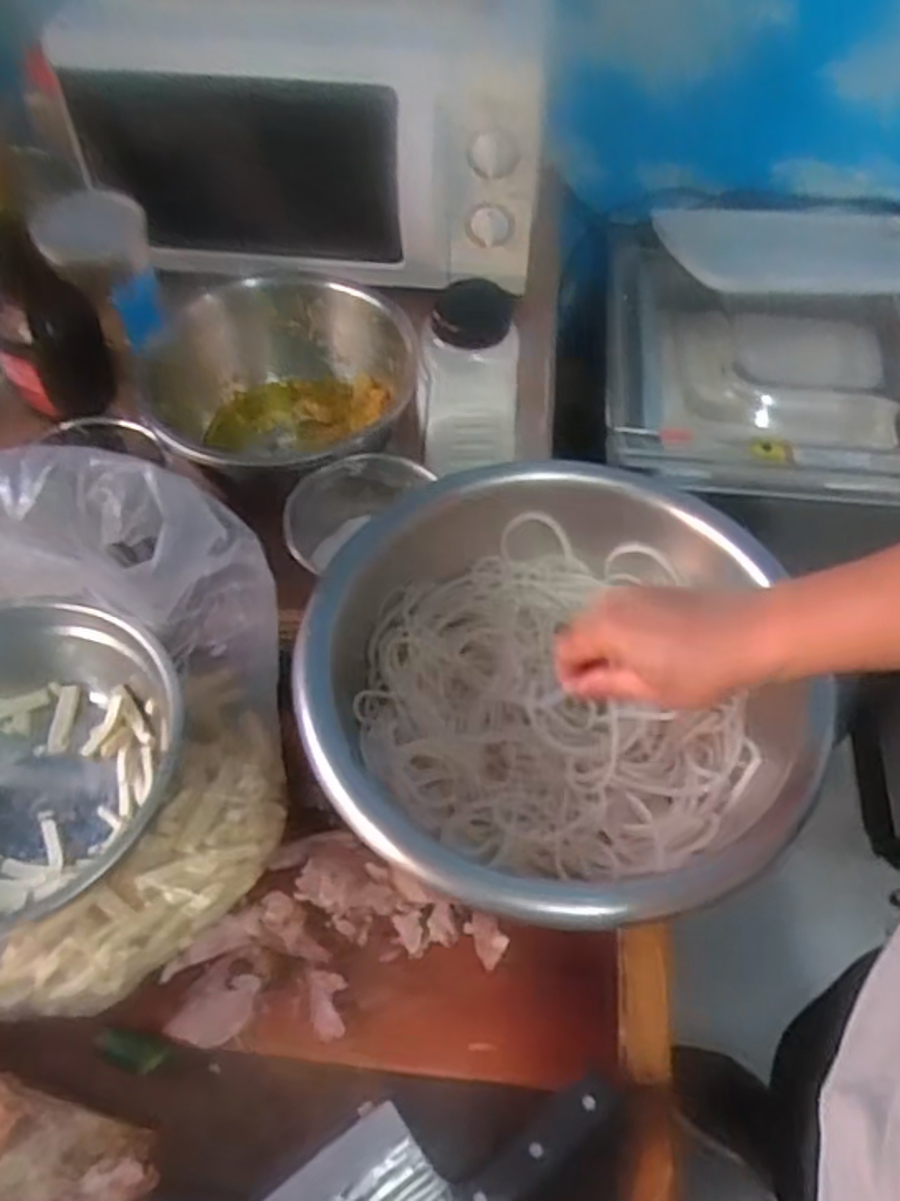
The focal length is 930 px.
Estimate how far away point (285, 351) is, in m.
0.80
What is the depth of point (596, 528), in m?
0.61
